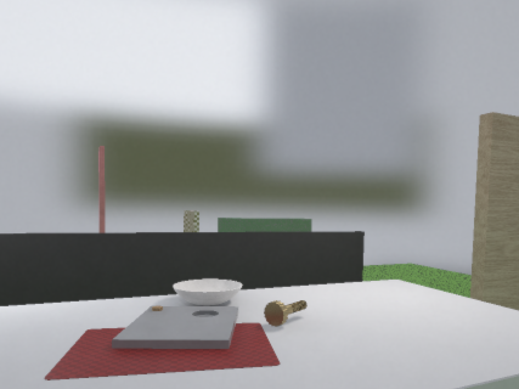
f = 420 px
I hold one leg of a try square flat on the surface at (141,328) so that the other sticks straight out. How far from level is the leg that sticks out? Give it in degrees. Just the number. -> 90
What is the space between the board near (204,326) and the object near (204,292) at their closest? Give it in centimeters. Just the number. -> 3.6
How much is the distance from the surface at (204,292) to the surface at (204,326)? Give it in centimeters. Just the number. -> 17.8
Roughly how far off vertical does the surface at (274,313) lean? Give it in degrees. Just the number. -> 0
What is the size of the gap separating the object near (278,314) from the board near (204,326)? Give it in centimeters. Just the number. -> 5.4
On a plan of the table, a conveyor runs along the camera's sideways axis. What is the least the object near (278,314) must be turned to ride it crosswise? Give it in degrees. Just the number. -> 40
